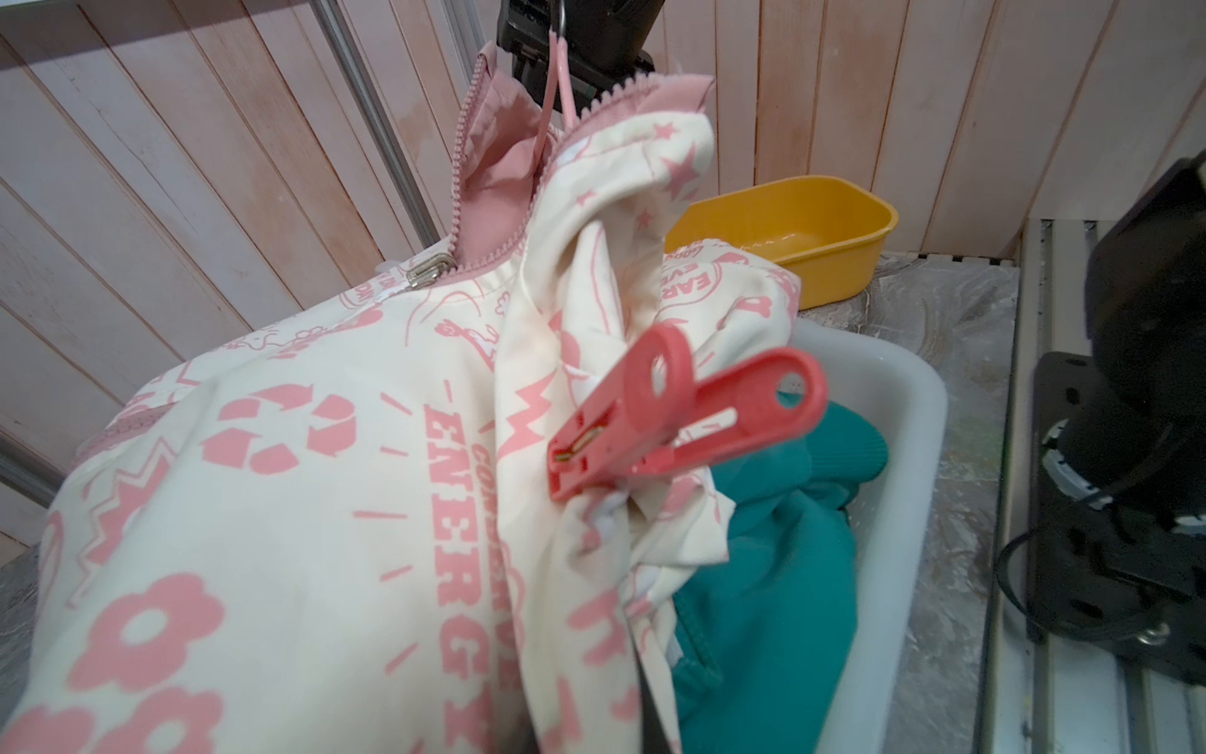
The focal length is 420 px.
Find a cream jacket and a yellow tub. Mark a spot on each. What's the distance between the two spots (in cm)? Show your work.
Cream jacket: at (293, 523), depth ≈ 7.8 cm
Yellow tub: at (814, 227), depth ≈ 47.1 cm
Gap in the image plane ≈ 35.8 cm
Depth gap = 47.1 - 7.8 = 39.3 cm
Distance = √(gap in the image plane² + depth gap²) = √(35.8² + 39.3²) = 53.2 cm
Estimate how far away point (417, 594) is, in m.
0.082
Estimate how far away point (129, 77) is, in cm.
42.6
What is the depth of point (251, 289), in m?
0.539
